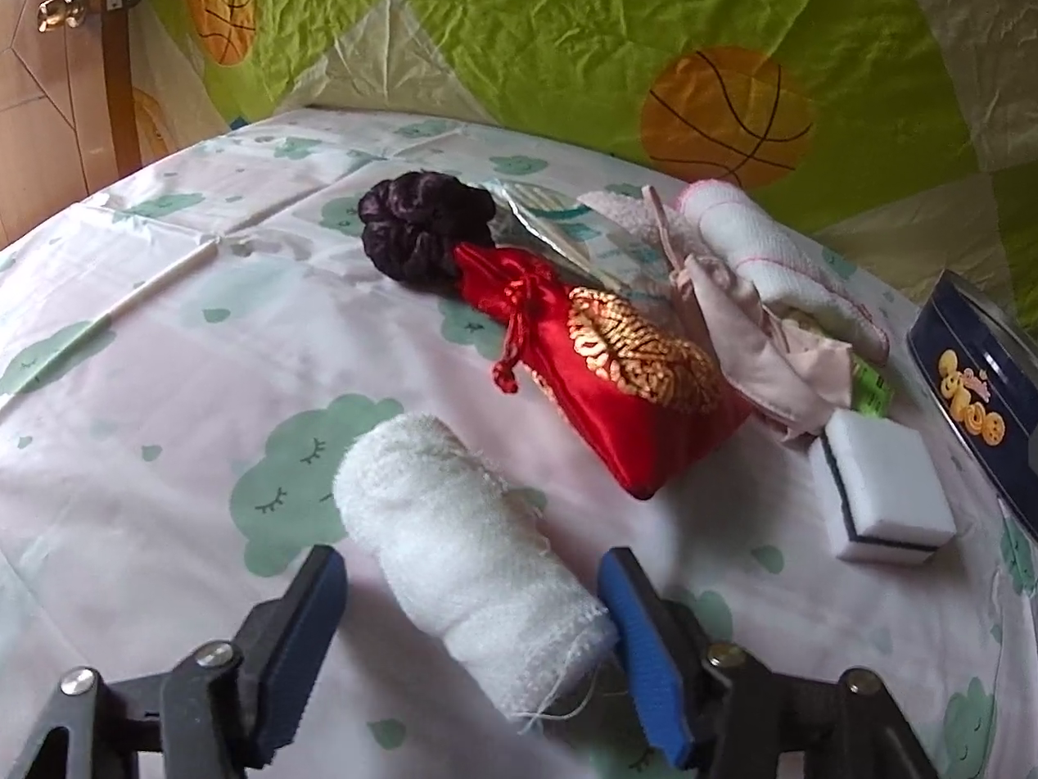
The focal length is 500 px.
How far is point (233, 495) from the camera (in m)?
0.14
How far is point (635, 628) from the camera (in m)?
0.09
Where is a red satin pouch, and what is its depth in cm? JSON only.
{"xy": [641, 392], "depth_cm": 13.7}
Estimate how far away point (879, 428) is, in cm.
15.2
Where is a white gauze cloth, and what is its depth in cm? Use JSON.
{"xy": [473, 573], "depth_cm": 10.2}
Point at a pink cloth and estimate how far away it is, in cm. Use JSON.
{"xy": [796, 374], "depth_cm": 16.6}
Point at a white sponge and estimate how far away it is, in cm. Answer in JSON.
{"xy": [873, 470], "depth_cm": 13.9}
